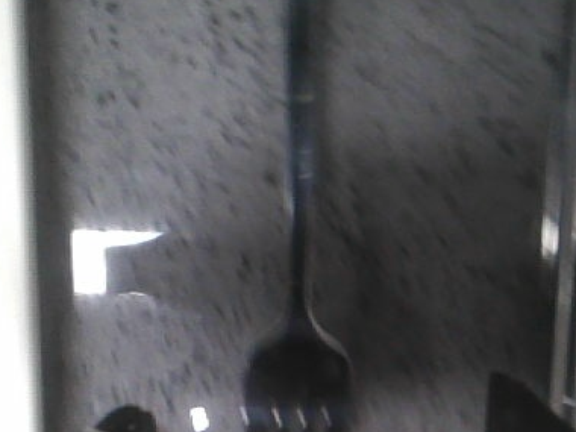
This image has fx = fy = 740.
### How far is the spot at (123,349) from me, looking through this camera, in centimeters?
roughly 17.4 centimeters

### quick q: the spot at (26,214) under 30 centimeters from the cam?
yes

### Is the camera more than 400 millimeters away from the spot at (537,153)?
no

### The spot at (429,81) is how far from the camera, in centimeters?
roughly 16.5 centimeters

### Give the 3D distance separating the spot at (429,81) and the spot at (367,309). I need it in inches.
roughly 2.1 inches

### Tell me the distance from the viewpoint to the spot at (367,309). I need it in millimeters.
roughly 173 millimeters

